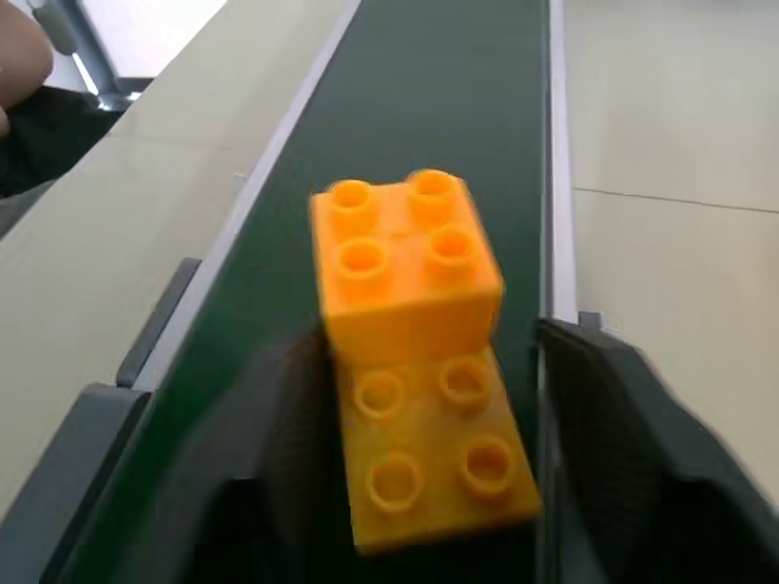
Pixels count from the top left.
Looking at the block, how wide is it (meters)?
around 0.032 metres
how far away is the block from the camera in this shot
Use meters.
around 0.093 metres
